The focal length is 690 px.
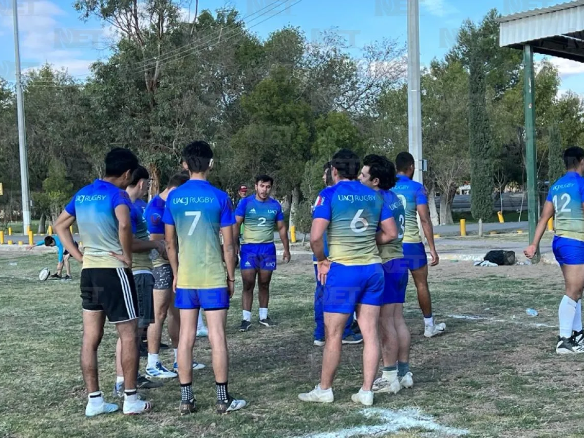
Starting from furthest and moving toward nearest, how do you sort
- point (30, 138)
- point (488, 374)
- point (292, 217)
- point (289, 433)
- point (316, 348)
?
1. point (30, 138)
2. point (292, 217)
3. point (316, 348)
4. point (488, 374)
5. point (289, 433)

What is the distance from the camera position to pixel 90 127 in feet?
126

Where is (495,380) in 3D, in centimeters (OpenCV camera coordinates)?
(176, 140, 597)

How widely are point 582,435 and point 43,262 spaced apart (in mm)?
19880

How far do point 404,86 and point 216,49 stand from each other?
1110 centimetres

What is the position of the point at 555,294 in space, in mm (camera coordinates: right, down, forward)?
(4107, 1185, 10765)

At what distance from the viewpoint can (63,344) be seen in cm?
835

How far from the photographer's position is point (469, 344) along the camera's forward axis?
7.52 m

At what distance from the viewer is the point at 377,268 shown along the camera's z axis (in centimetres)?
536

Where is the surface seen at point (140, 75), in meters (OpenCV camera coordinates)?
(-8.09, -7.68, 37.18)

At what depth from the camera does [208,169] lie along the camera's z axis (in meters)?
5.49

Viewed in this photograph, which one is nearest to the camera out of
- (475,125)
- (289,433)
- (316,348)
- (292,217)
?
(289,433)

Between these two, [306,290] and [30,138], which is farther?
[30,138]

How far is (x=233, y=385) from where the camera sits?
20.3ft

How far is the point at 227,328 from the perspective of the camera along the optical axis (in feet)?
29.6

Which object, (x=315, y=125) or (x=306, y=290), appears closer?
(x=306, y=290)

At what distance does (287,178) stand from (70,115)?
505 inches

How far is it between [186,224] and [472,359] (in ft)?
10.7

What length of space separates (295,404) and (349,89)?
1428 inches

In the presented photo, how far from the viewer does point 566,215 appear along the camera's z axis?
6932mm

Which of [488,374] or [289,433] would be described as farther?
[488,374]

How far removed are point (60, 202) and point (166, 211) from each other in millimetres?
37705

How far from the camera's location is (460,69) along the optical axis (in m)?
42.4
